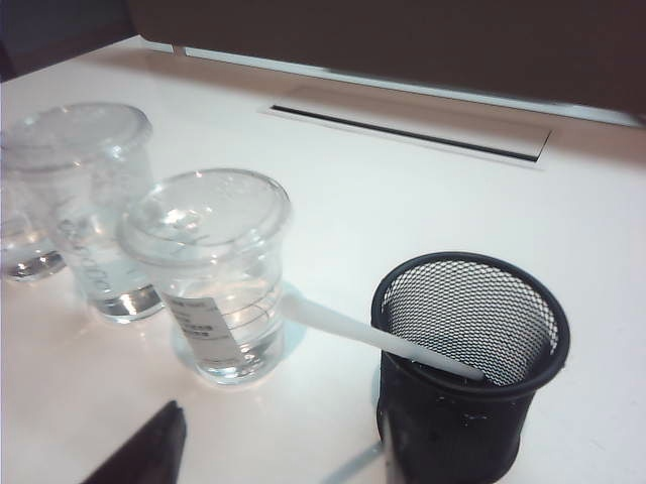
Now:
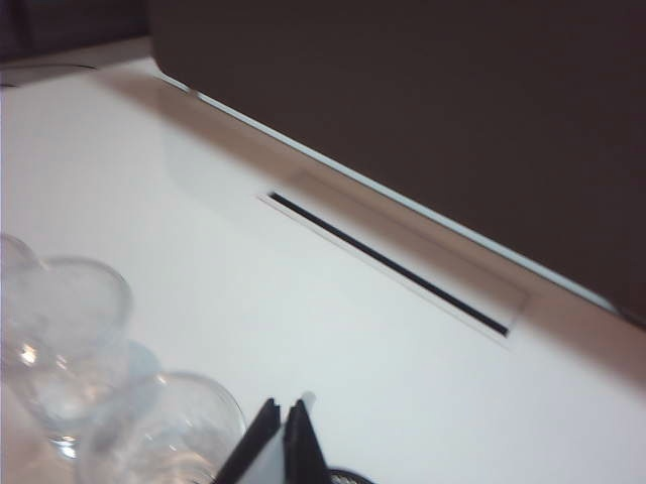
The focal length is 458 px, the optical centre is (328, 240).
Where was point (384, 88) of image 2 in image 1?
out of view
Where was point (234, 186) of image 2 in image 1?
[235, 107]
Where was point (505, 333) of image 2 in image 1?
[535, 160]
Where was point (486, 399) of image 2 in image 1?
[532, 211]
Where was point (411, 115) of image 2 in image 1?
out of view
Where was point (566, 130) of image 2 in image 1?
out of view
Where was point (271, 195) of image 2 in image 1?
[272, 107]
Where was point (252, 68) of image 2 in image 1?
out of view
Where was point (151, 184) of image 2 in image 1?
[154, 120]
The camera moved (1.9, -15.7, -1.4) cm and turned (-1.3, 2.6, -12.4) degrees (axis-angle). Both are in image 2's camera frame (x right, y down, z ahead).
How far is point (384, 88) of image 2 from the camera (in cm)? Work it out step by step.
Match in image 1: out of view, so can't triangulate
Estimated depth ≈ 62.1 cm
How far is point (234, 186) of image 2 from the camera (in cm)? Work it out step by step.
Match in image 1: (235, 107)
Lens distortion: small
Corrected for the turn = (235, 107) rotated by (1.3, -2.6, 12.4) degrees = (245, 75)
Parallax in y = 75 - 186 = -111 px
Pixels from centre = 75 - 240 = -165 px
Depth = (focal length * move down - pixels from centre * move ahead) / parallax = (458 * (-15.7) - (-165) * (-1.4)) / (-111) = (-7190.6 - 231) / (-111) = -7421.6 / (-111) = 66.9 cm
